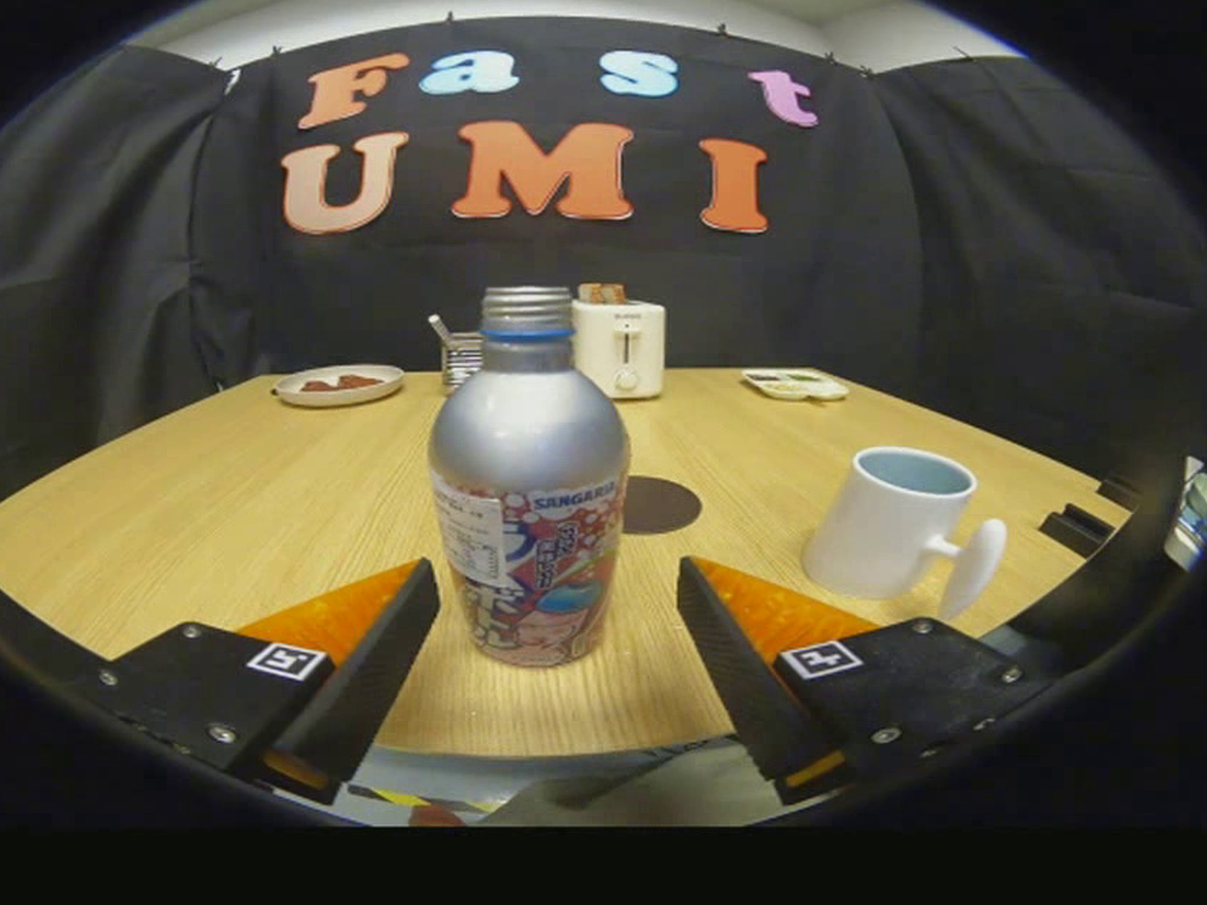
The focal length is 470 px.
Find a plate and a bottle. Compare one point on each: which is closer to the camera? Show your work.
Plate: pixel (334, 397), depth ≈ 61.5 cm
Bottle: pixel (530, 443), depth ≈ 12.7 cm
Compare the depths: 12.7 < 61.5
Closer to the camera: bottle
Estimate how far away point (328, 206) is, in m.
0.792
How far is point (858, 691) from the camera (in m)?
0.054
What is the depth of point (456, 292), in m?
0.829
